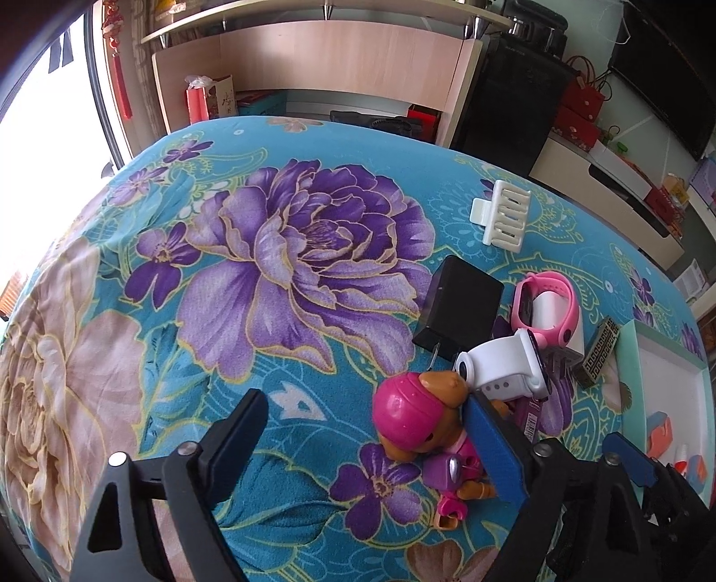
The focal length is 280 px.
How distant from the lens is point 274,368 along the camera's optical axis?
0.454 feet

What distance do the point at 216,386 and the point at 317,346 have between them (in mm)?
60

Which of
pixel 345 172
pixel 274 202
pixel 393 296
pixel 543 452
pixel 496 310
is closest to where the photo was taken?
pixel 543 452

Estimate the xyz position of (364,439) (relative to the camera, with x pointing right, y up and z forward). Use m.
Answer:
(0.001, -0.060, 0.125)

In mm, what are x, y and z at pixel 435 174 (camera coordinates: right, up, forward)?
(73, 142, 244)

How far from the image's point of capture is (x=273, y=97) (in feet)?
3.488

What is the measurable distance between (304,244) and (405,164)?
0.150m

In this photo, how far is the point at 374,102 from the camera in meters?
1.140

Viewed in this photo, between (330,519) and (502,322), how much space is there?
0.161 m

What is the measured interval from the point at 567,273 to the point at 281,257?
24.9 centimetres

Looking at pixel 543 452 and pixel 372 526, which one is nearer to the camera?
pixel 543 452

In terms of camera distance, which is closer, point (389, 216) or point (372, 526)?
point (372, 526)

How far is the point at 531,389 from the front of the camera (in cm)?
10.6

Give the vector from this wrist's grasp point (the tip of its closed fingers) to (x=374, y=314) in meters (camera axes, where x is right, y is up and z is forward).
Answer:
(0.007, 0.035, 0.031)

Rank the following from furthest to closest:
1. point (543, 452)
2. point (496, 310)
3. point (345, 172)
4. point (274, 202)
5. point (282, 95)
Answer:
point (282, 95) > point (345, 172) > point (274, 202) > point (496, 310) > point (543, 452)

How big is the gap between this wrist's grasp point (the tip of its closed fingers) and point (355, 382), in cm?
1.0

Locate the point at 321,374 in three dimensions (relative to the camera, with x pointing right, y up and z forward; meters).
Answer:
(-0.022, -0.030, 0.140)

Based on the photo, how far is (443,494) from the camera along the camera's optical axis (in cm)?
10.5

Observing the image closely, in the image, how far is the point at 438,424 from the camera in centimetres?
10.2

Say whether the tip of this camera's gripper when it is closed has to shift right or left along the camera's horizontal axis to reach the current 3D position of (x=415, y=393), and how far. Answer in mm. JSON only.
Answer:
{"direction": "right", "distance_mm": 21}

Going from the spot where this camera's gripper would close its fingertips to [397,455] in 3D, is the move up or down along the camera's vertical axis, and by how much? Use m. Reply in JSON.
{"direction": "down", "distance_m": 0.029}

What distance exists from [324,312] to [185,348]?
8.7 centimetres

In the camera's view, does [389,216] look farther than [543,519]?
Yes

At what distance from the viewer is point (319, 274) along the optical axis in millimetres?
172

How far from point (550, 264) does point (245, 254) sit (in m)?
0.255

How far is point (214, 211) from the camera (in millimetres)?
189

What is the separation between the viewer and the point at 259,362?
13.8cm
